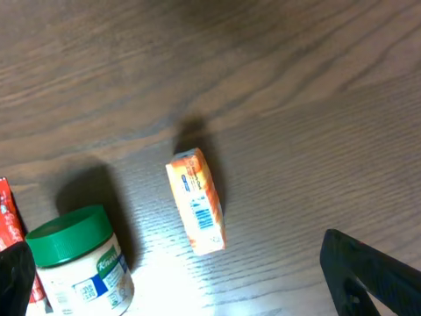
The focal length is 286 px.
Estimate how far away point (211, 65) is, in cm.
24.8
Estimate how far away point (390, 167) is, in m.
0.247
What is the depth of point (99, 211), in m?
0.232
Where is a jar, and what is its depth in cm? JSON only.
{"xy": [81, 263], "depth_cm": 20.9}
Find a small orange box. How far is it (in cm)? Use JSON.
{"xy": [196, 202], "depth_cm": 20.8}
